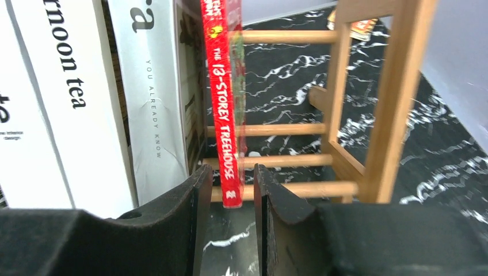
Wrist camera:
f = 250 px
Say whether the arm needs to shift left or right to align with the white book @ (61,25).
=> left
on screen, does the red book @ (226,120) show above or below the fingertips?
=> above
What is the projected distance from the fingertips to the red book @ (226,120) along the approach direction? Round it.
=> approx. 5 centimeters
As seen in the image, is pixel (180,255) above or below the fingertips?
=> below
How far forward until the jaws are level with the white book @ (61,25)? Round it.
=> approx. 6 centimeters
